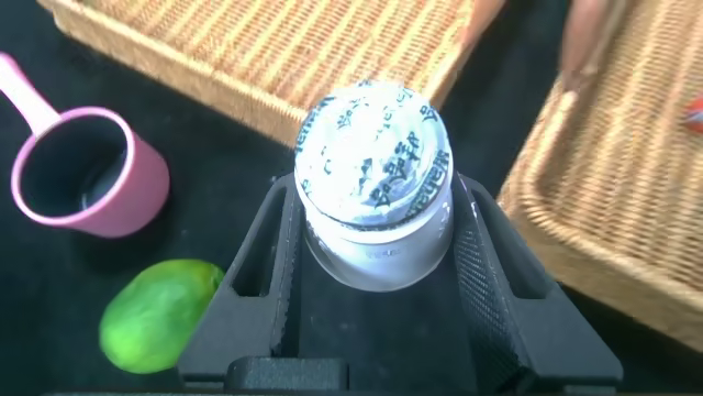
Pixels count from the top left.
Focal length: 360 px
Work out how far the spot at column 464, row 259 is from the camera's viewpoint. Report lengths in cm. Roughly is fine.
10 centimeters.
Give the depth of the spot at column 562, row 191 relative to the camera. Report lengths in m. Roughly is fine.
0.26 meters.
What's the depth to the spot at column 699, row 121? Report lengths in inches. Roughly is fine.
10 inches.
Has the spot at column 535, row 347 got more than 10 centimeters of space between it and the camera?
No.
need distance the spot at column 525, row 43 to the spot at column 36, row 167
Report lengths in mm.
400 millimeters.
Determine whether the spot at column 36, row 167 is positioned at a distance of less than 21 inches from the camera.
Yes.
